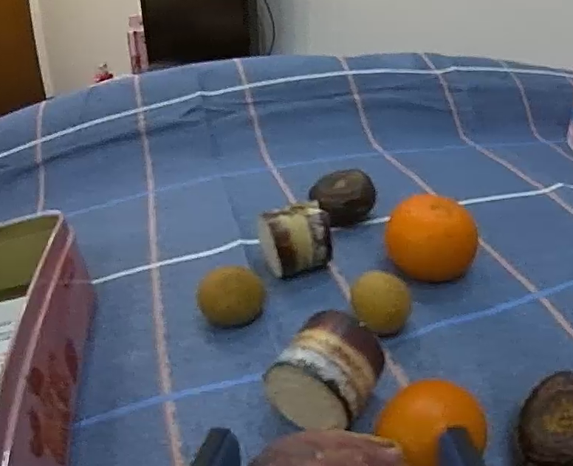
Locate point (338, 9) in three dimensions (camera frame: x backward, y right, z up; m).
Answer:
(-1.362, 0.148, 0.748)

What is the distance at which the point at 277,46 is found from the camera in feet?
5.358

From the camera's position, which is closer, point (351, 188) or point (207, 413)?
point (207, 413)

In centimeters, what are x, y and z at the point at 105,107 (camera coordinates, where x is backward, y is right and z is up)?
(-35.0, -15.2, 11.1)

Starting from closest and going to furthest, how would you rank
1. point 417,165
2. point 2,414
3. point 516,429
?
1. point 2,414
2. point 516,429
3. point 417,165

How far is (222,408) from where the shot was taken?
156 millimetres

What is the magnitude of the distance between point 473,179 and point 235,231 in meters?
0.174

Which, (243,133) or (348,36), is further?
(348,36)

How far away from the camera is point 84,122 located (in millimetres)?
344

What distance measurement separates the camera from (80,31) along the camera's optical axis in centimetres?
292.1

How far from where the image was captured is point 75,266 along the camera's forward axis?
0.195 m

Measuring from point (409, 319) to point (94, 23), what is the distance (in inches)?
128.44

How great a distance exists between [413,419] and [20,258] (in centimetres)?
20.5

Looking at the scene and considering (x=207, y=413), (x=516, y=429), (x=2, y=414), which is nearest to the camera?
(x=2, y=414)

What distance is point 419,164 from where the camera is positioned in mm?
331

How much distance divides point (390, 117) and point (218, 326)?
0.851 feet

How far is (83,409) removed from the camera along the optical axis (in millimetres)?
160

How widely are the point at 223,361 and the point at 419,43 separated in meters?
1.259

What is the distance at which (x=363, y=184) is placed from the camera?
257mm

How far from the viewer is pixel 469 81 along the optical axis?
1.296ft

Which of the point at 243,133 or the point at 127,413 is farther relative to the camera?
the point at 243,133

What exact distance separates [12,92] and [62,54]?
68.9 centimetres

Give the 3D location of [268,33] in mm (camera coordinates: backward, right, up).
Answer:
(-1605, -84, 766)
